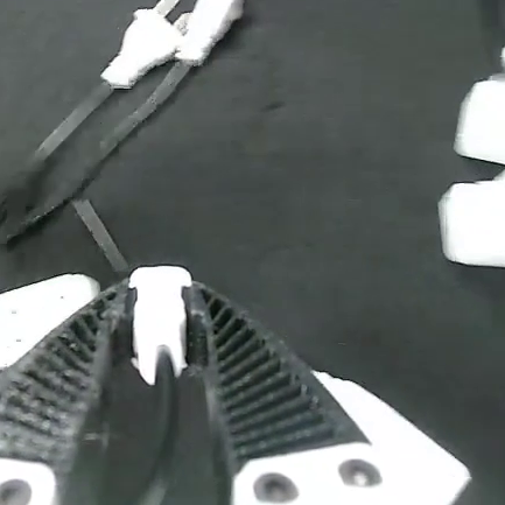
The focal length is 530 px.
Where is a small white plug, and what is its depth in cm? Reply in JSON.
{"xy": [151, 42], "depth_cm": 25.8}
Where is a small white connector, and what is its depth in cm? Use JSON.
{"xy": [218, 7], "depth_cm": 25.9}
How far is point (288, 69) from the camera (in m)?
0.259
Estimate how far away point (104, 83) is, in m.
0.264
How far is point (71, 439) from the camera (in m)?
0.083
